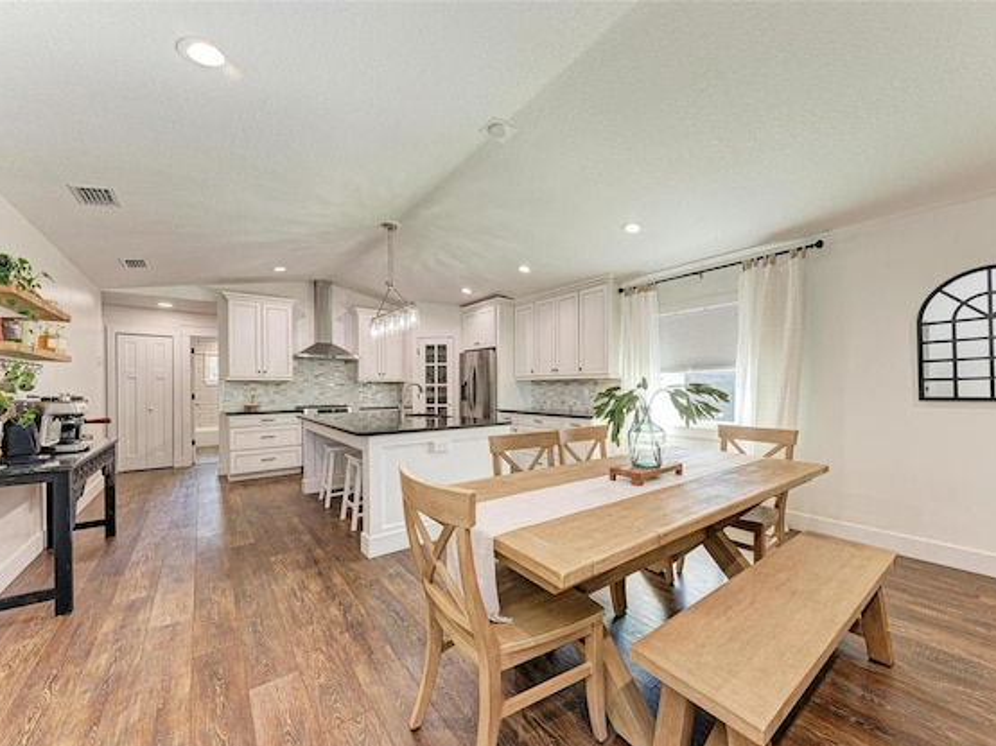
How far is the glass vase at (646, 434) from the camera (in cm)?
213.7
